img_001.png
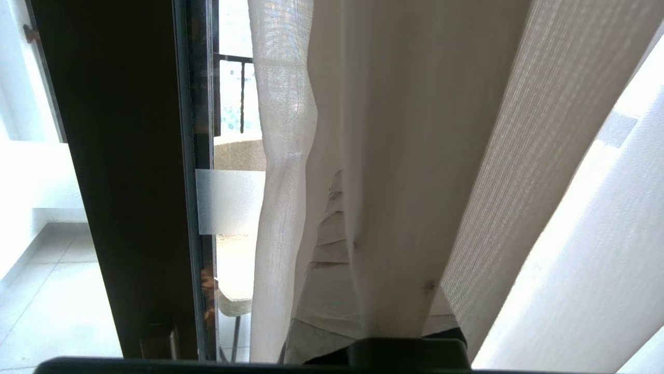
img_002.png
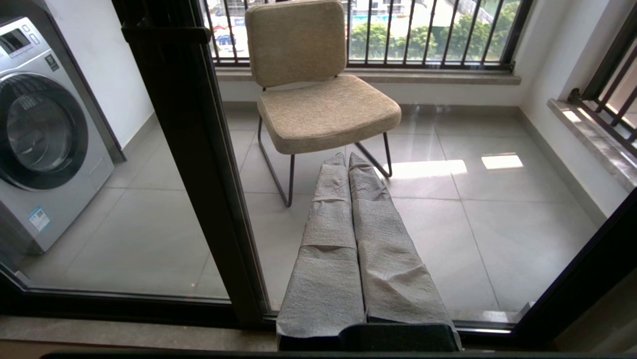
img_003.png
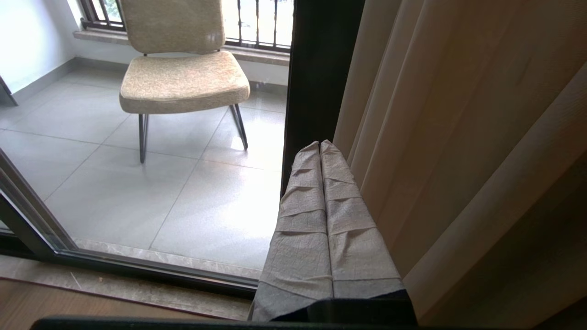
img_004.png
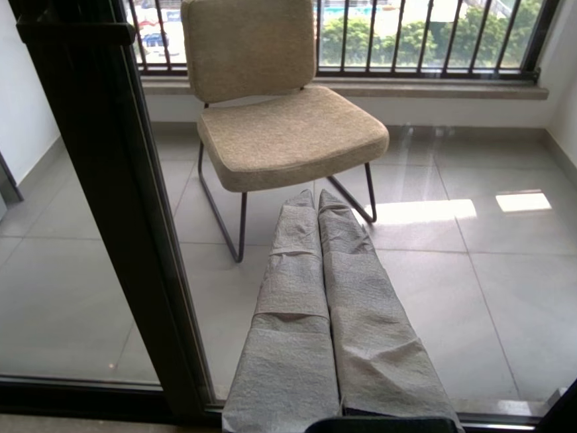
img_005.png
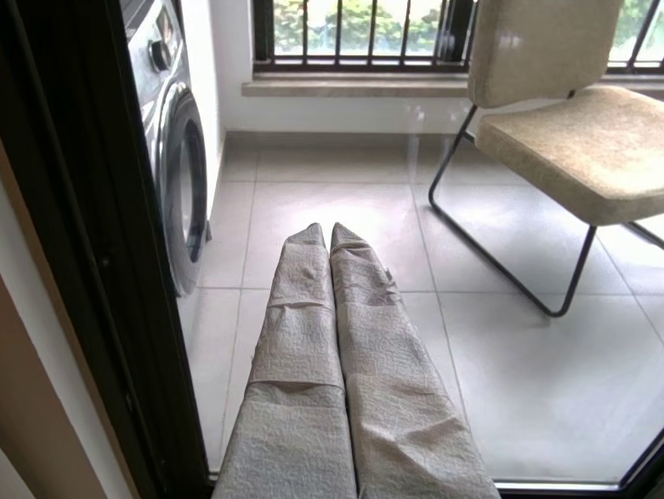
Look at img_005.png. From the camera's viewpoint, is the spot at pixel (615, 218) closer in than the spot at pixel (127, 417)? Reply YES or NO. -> NO
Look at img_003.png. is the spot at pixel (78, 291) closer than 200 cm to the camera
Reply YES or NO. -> YES
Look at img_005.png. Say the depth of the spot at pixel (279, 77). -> about 212.5 cm
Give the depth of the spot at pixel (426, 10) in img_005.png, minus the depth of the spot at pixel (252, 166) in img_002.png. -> 29.4 cm
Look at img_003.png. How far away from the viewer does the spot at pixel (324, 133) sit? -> about 58.1 cm
